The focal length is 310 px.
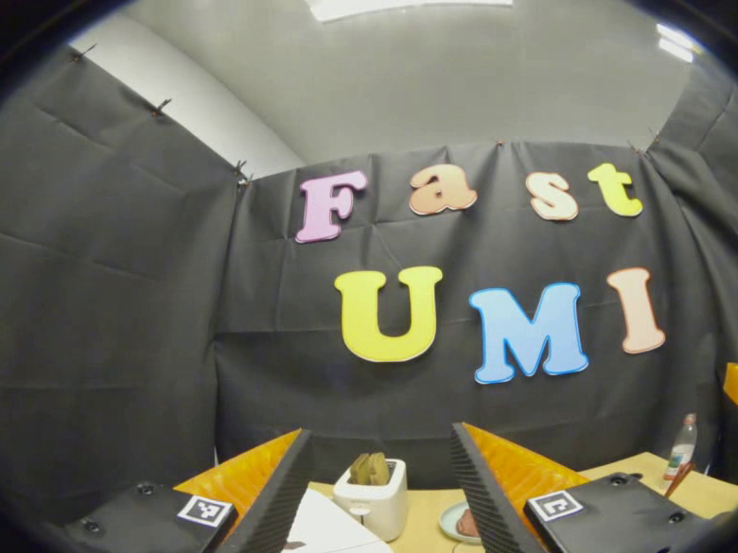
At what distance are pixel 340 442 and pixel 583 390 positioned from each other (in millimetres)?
733

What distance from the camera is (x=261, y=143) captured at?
242.3 cm

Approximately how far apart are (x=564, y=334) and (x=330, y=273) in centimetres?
76.3

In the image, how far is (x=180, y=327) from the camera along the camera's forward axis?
0.91 m

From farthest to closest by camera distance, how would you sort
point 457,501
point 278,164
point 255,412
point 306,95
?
point 278,164, point 306,95, point 255,412, point 457,501

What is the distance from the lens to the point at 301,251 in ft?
3.60

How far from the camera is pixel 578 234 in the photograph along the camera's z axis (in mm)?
764

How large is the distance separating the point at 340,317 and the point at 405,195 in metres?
0.54

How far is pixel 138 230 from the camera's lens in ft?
2.58

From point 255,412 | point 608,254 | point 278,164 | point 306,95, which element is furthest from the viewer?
point 278,164

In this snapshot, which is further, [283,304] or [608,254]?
[283,304]

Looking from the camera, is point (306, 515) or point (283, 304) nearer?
point (306, 515)

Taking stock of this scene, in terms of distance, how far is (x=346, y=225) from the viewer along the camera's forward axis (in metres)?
1.08

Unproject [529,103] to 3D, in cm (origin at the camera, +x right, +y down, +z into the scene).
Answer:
(127.2, -163.4, 181.7)

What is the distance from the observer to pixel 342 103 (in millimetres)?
2219

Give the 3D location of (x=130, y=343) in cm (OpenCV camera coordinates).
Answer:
(-74.1, 21.6, 69.6)

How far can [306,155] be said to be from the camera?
292.5 cm

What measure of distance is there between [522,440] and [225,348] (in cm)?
107.2

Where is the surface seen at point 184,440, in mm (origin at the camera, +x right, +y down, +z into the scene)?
(-658, 634, 767)

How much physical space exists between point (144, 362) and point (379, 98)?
100.45 inches

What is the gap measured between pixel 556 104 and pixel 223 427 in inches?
125.25

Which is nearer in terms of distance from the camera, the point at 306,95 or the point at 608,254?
the point at 608,254

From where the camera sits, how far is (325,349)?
911mm
